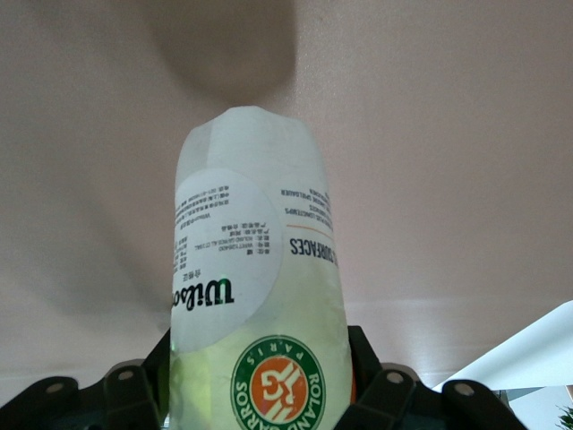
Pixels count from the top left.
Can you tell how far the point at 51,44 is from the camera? 18.1 cm
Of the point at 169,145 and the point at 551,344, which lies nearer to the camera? the point at 169,145
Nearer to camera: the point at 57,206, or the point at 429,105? the point at 429,105
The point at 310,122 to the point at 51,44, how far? 15.0 cm
